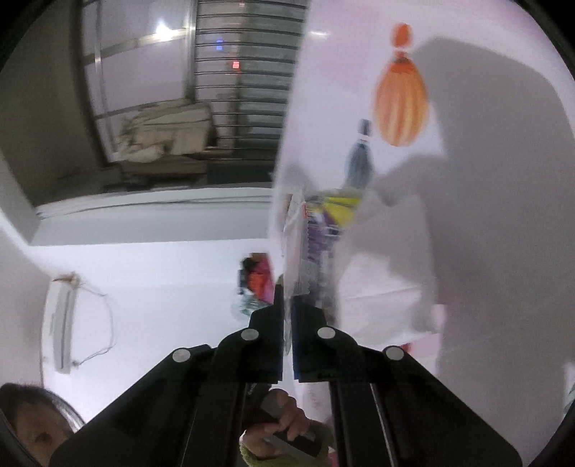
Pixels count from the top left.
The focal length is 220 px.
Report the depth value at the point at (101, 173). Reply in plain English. Looks like 2.01 m.
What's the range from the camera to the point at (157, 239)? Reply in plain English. Maybe 1.15 m.
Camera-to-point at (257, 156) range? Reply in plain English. 2.23 m.
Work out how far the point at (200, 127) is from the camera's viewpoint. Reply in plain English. It's 1.50 m away.
